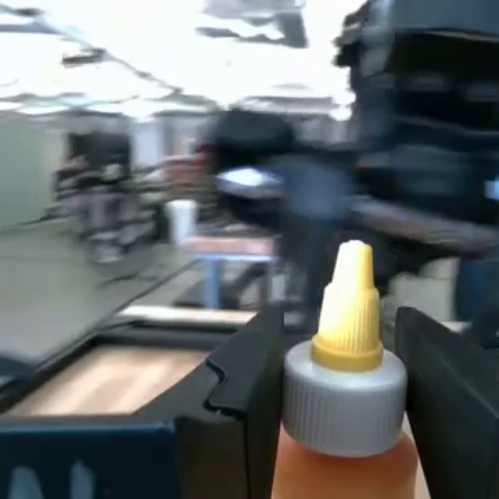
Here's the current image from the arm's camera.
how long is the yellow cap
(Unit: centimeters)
2.6 cm.
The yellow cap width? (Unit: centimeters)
Around 1.1 cm across.
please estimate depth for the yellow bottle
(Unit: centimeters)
The depth is 8.6 cm.
